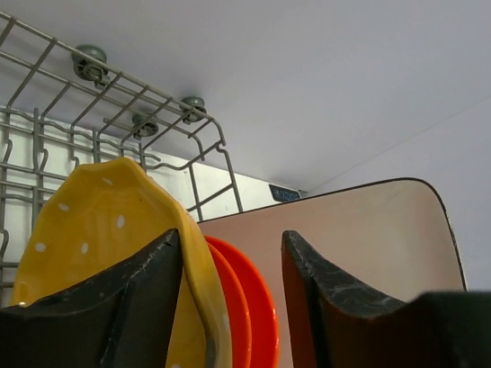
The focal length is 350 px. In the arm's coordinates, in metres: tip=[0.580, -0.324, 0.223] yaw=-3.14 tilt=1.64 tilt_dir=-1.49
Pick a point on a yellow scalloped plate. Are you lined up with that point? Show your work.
Yellow scalloped plate: pixel (110, 210)
Spot straight below the gripper: (26, 354)
Error right in the picture ≈ -0.031 m (measured parallel to the ground, though from here the point appears right of the landing spot)
Error up in the picture ≈ 0.031 m
Picture right, in the arm's axes = (cos(yaw), sin(yaw)) = (cos(-3.14), sin(-3.14)) = (-1.000, -0.002)
Picture up, in the arm's axes = (-sin(yaw), cos(yaw)) = (0.002, -1.000)
Move = error right × picture right + error up × picture up = -0.031 × (-1.000, -0.002) + 0.031 × (0.002, -1.000) = (0.031, -0.031) m
New position = tip + move = (0.580, -0.324) + (0.031, -0.031) = (0.611, -0.355) m
Distance to move = √(0.031² + (-0.031)²) = 0.044 m
Lined up (within 0.02 m)? 0.044 ≥ 0.02, so no
